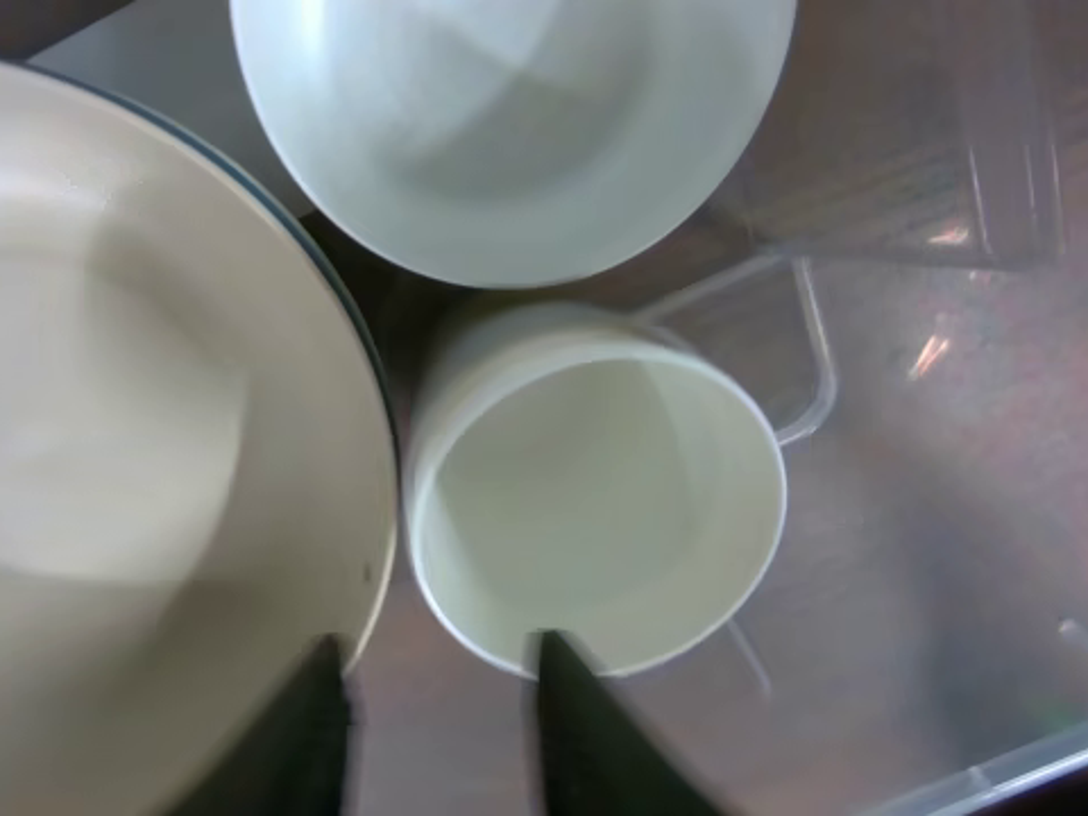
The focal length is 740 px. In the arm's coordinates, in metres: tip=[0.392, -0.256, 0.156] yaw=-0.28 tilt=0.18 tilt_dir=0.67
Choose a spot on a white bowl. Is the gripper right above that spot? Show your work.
White bowl: at (508, 134)
Spot straight below the gripper: (414, 472)
Error right in the picture ≈ 0.031 m
Error up in the picture ≈ 0.071 m
Picture right, in the arm's axes = (cos(yaw), sin(yaw)) = (cos(-0.28), sin(-0.28)) = (0.961, -0.276)
Picture up, in the arm's axes = (-sin(yaw), cos(yaw)) = (0.276, 0.961)
Move = error right × picture right + error up × picture up = 0.031 × (0.961, -0.276) + 0.071 × (0.276, 0.961) = (0.049, 0.060) m
Goal = tip + move = (0.392, -0.256) + (0.049, 0.060) = (0.441, -0.196) m
Distance to move = √(0.049² + 0.060²) = 0.077 m
Lined up (within 0.02 m)? 0.077 ≥ 0.02, so no
